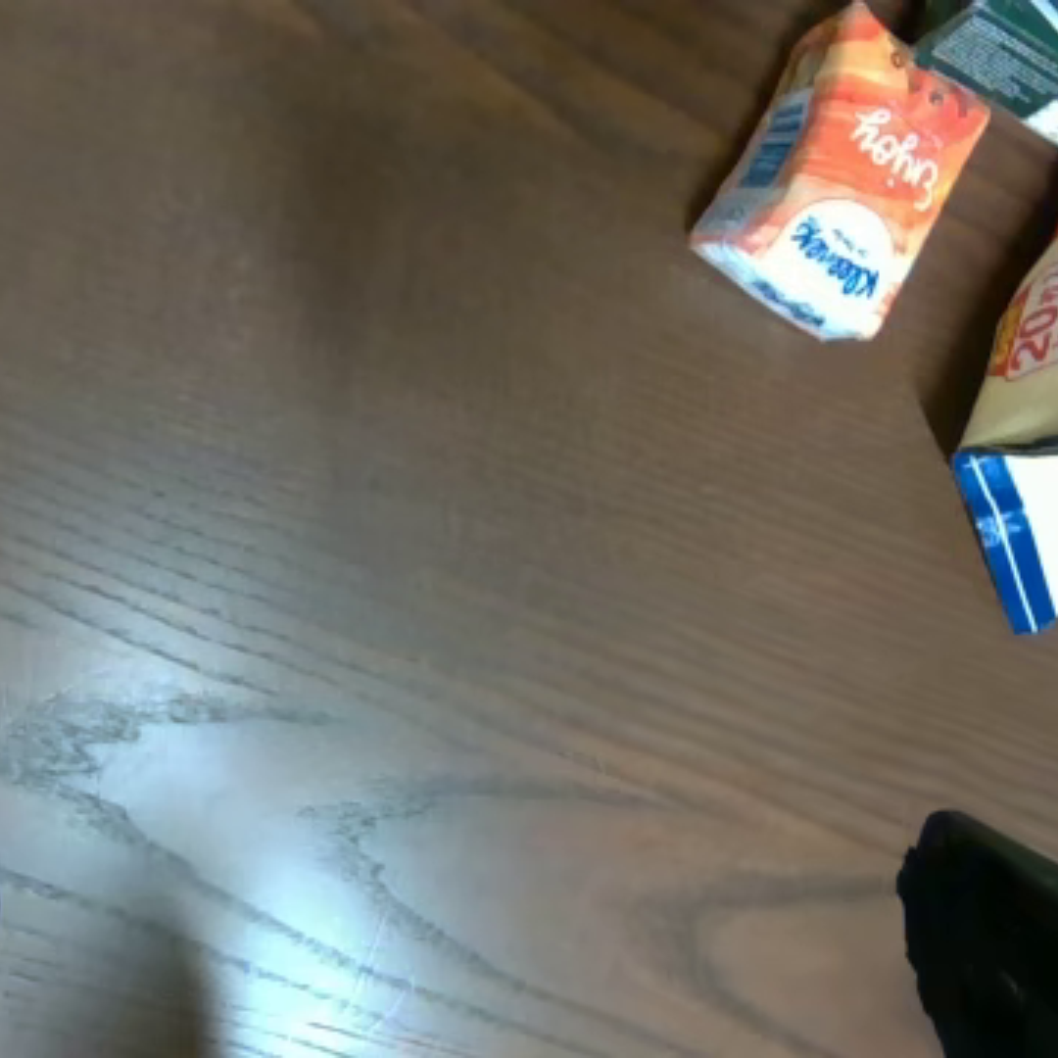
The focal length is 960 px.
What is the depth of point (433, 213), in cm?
26.6
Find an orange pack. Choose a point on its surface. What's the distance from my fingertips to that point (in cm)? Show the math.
Where the fingertips would meet: pixel (428, 869), depth: about 9.5 cm
Orange pack: pixel (815, 224), depth: about 24.6 cm
Forward = object depth - fingertip depth = 24.6 - 9.5 = 15.1 cm
Right of the fingertips: about 9.9 cm
Down from the fingertips: about -11.3 cm
Total distance = sqrt(forward^2 + right^2 + down^2) = sqrt(15.1^2 + 9.9^2 + (-11.3)^2) = 21.3 cm
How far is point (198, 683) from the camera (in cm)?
27.6
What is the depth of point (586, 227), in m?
0.273
